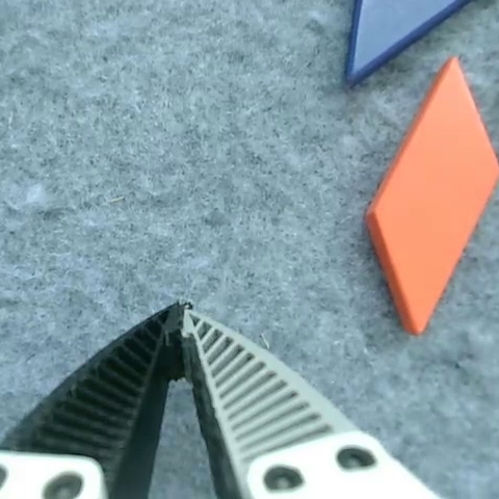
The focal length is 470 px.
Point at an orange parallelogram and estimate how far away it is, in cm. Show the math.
Location: (435, 199)
Edge pixels: (387, 172), (480, 219)
Size in pixels = √((480 − 387)² + (219 − 172)²) = 104 px
Actual size ≈ 2.6 cm
Distance from the camera = focal length × actual size / size in pixels = 470 × 2.6 / 104 = 11.8 cm
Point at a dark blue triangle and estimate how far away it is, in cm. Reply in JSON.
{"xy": [391, 25], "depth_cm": 12.7}
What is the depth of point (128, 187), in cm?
13.6
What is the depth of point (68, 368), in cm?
13.4
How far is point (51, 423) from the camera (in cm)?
8.5
